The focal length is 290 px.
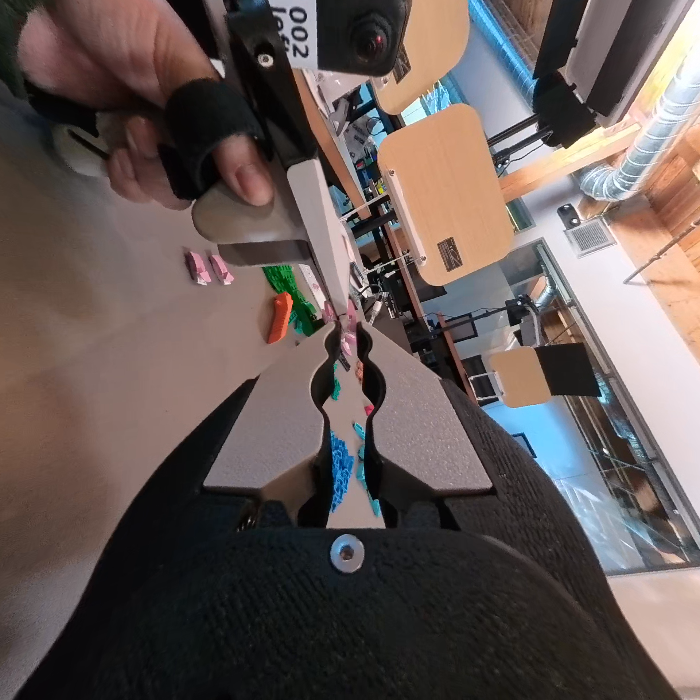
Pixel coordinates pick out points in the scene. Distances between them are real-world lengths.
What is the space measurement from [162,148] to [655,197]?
16.189 ft

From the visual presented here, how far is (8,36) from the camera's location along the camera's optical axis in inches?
4.30

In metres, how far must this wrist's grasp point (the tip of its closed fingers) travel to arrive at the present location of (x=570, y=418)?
4.233

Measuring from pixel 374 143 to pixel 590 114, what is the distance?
3.513 meters

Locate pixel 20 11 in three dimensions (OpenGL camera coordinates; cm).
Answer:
(-11.9, 12.2, -10.6)

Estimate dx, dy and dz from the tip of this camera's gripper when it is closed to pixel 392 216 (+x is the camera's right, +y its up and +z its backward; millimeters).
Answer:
(130, 397, -752)

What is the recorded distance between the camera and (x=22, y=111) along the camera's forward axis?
142 millimetres

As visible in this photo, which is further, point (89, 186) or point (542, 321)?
point (542, 321)

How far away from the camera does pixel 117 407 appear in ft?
0.441

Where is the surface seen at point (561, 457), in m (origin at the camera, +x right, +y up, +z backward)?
(2.439, -1.238, -3.385)

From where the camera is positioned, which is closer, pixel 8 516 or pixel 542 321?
pixel 8 516

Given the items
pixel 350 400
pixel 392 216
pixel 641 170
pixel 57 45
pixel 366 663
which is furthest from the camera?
pixel 641 170

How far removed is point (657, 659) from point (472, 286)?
4193mm

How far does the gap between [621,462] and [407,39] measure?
429.0cm

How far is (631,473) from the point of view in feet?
10.332

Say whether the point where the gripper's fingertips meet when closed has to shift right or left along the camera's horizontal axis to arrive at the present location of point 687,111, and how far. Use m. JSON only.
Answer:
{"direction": "right", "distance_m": 2.135}

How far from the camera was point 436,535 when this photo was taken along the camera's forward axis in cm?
5.2

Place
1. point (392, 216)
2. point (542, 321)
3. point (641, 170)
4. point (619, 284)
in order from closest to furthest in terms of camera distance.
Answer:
point (392, 216) → point (641, 170) → point (619, 284) → point (542, 321)

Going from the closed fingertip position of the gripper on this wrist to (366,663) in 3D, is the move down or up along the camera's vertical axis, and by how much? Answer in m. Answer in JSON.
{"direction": "down", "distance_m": 0.055}

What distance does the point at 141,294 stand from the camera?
0.546 feet

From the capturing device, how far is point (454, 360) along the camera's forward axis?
5.843ft

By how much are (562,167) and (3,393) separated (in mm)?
3594

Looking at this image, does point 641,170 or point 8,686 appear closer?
point 8,686

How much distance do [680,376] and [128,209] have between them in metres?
4.578

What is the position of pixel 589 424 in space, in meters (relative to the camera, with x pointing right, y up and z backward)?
(2.778, -0.870, -3.408)

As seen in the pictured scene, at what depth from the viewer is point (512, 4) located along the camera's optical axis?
4.126 meters

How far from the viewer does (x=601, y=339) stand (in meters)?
3.356
